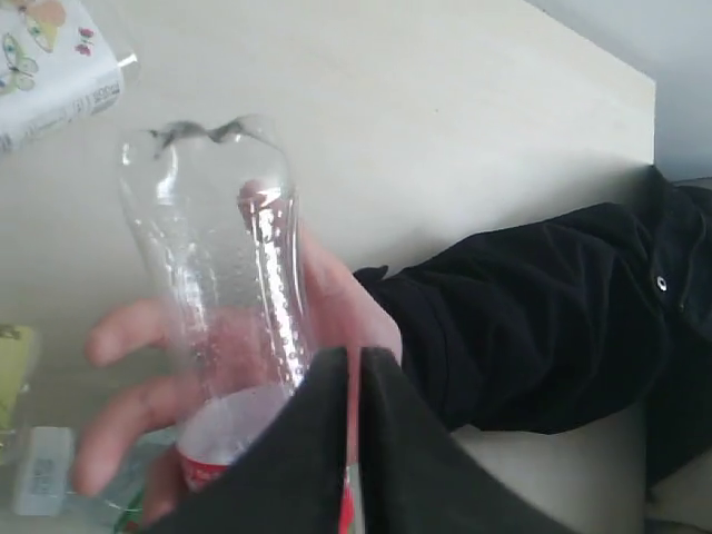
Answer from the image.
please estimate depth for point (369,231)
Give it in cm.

42.2 cm

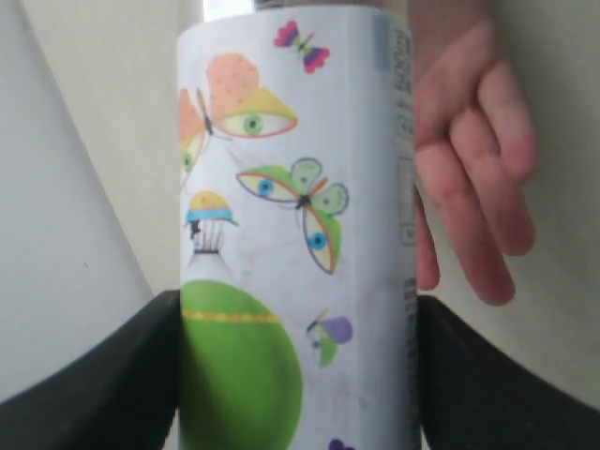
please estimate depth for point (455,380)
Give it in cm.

8.8 cm

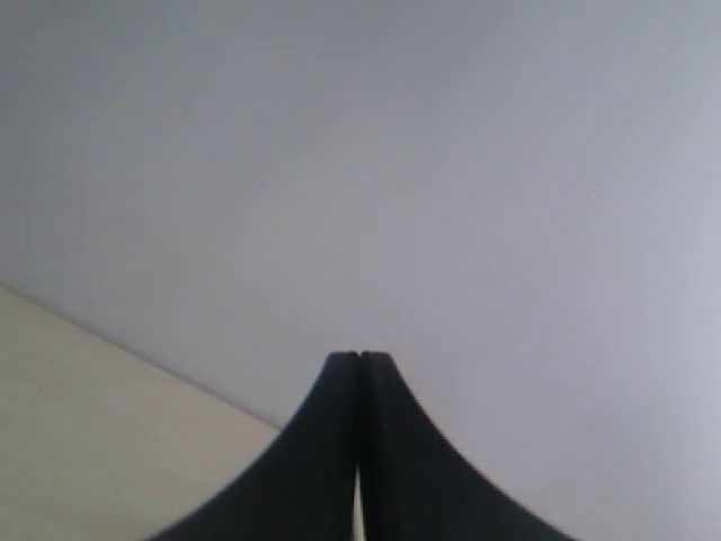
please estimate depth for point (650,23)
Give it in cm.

67.9 cm

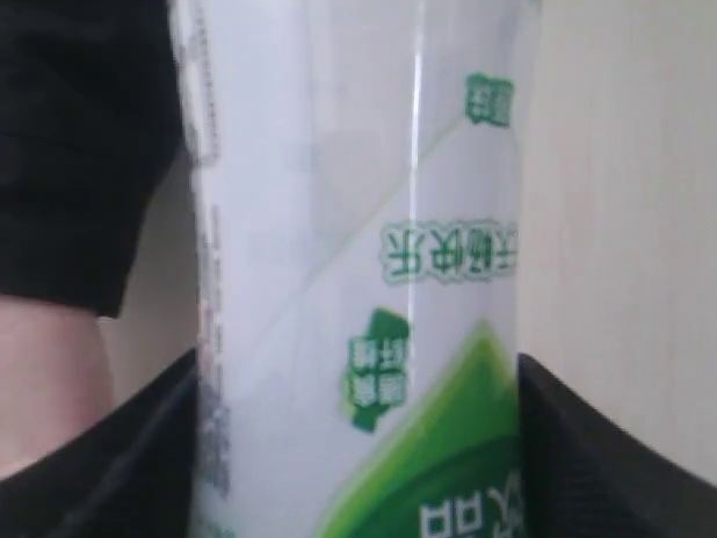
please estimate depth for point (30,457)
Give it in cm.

16.5 cm

